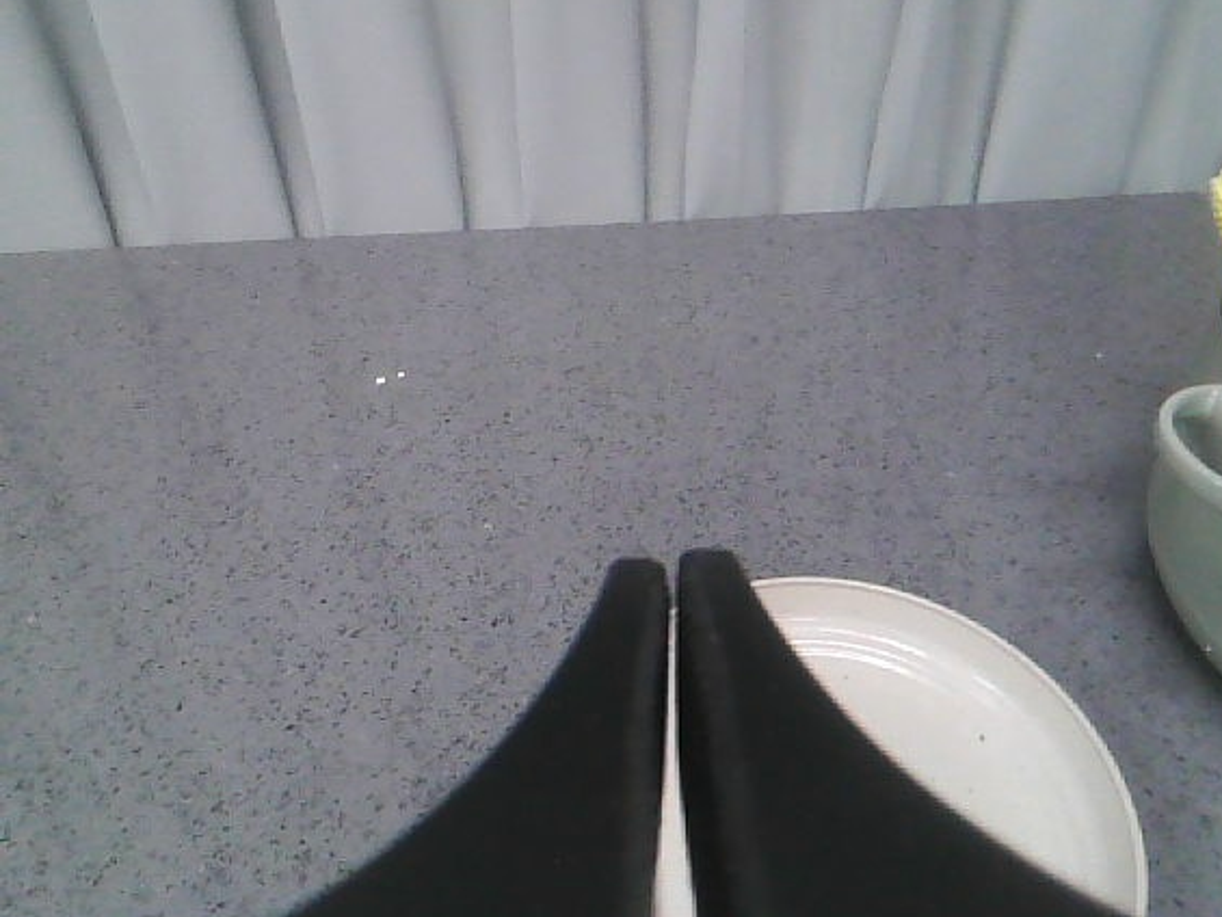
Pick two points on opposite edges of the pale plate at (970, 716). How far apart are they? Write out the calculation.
Real size: about 15.7 cm
Edges: (786, 578), (1142, 846)
Size in the image = sqrt((1142 - 786)^2 + (846 - 578)^2) = 446 px
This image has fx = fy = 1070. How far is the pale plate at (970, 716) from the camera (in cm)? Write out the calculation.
Depth = focal length * real size / size in the image = 1070 * 15.7 / 446 = 37.7 cm
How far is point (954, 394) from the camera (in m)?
0.59
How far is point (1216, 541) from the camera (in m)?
0.40
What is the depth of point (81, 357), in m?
0.65
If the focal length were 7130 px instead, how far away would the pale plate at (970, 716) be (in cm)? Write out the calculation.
Depth = focal length * real size / size in the image = 7130 * 15.7 / 446 = 251.0 cm
